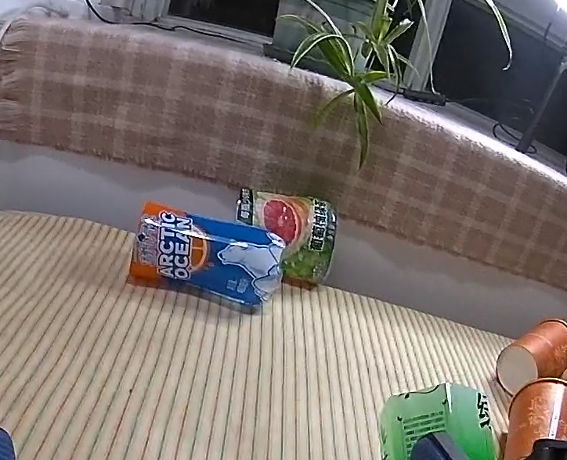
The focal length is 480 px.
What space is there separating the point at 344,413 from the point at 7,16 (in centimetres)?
50.6

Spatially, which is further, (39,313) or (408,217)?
(408,217)

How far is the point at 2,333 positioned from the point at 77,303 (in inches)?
2.71

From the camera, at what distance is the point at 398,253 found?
531 millimetres

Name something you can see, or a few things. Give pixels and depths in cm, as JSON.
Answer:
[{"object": "striped worktop", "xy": [126, 427], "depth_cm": 24.9}]

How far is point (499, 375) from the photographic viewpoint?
0.43 metres

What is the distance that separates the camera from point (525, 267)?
1.786 feet

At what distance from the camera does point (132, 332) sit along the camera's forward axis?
0.33 m

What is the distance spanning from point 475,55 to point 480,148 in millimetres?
859

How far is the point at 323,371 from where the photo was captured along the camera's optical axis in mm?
362

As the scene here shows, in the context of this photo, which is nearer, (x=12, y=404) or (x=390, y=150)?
(x=12, y=404)

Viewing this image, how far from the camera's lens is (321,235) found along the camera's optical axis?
445mm

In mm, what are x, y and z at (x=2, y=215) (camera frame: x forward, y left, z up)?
(430, 281, 22)

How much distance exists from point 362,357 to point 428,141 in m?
0.23

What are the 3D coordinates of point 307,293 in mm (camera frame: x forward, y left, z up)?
(466, -24, -61)

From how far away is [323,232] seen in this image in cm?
44.6

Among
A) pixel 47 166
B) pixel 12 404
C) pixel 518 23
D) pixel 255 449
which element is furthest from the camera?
pixel 518 23

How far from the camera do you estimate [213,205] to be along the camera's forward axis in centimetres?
50.2
